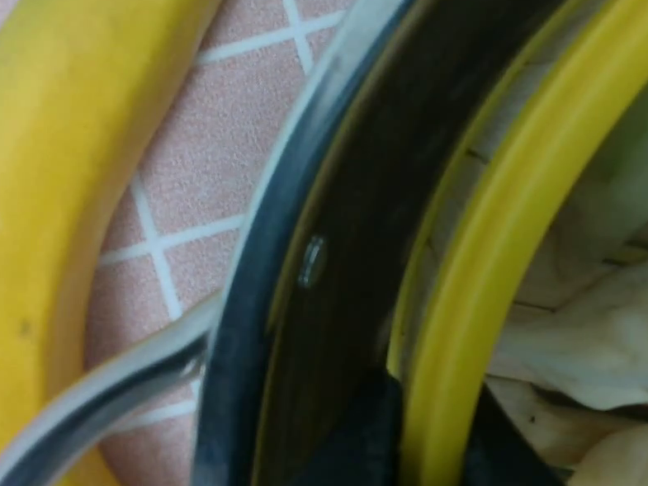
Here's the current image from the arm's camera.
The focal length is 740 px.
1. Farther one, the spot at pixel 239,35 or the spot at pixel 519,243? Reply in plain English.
Comparing the spot at pixel 519,243 and the spot at pixel 239,35, the more distant object is the spot at pixel 239,35.
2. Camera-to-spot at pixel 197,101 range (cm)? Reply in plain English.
The photo places the spot at pixel 197,101 at a depth of 16.2cm.
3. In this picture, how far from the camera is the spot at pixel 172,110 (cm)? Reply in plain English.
The range from the camera to the spot at pixel 172,110 is 16.2cm.
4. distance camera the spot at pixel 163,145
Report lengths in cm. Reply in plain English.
From the viewpoint of this photo, the spot at pixel 163,145 is 16.3cm away.
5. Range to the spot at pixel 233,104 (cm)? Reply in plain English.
In camera coordinates, the spot at pixel 233,104 has a depth of 16.1cm.
